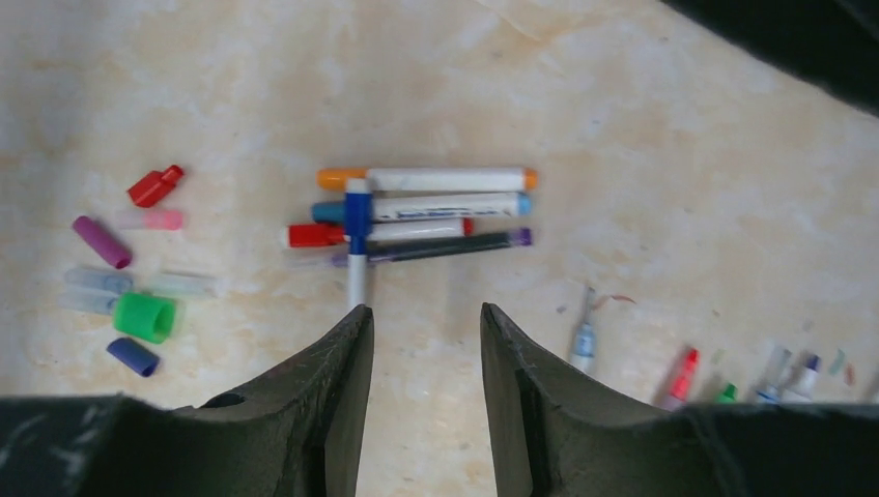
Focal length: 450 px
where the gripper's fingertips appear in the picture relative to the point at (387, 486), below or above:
above
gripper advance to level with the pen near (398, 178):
0.112 metres
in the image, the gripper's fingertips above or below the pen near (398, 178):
below
